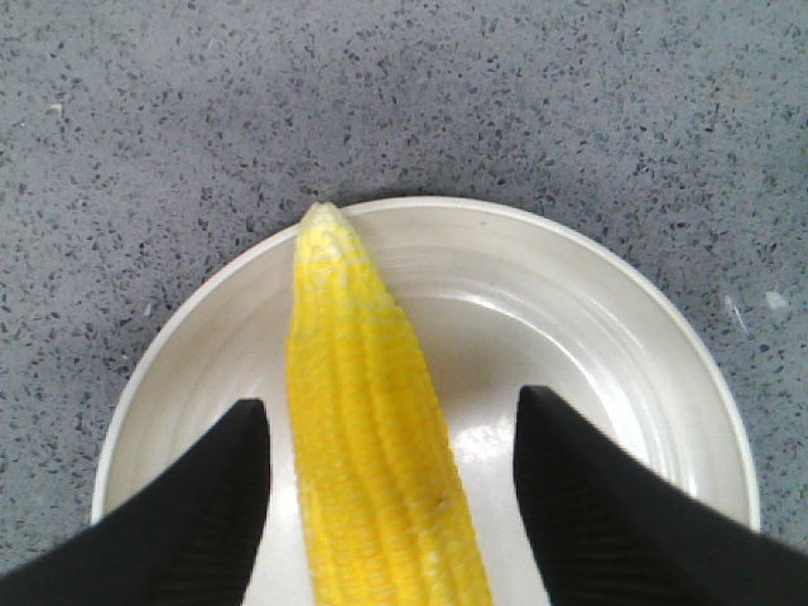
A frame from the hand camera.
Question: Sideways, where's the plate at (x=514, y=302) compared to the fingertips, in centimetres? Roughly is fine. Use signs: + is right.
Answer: 4

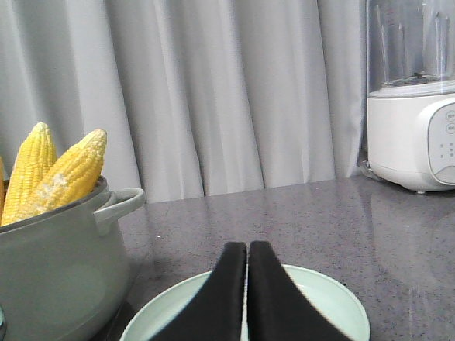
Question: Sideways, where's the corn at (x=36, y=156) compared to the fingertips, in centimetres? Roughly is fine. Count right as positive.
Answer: -23

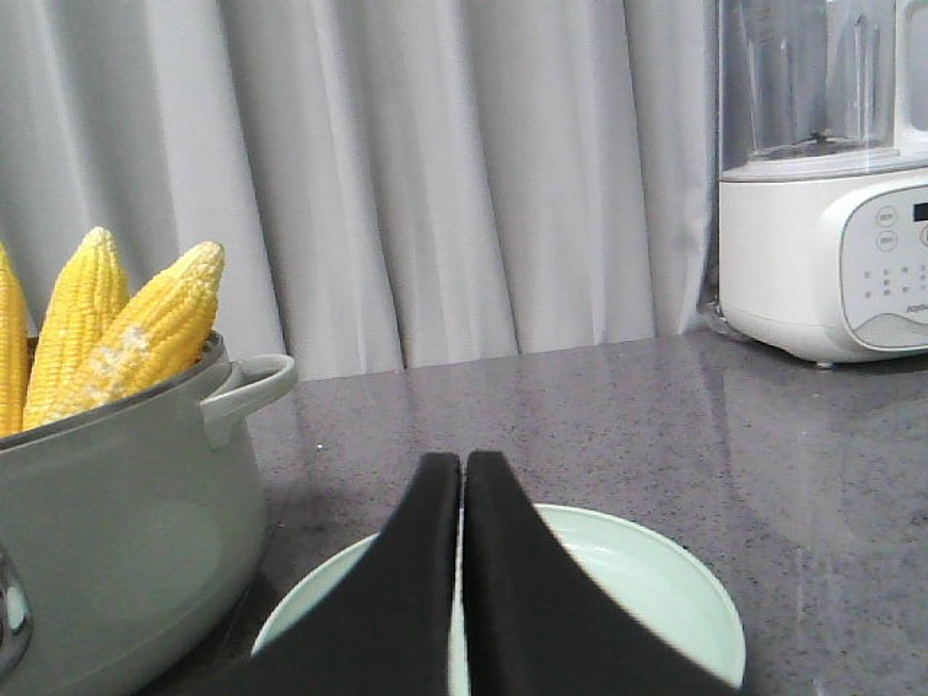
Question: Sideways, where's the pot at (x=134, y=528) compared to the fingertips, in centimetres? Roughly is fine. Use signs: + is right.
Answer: -13

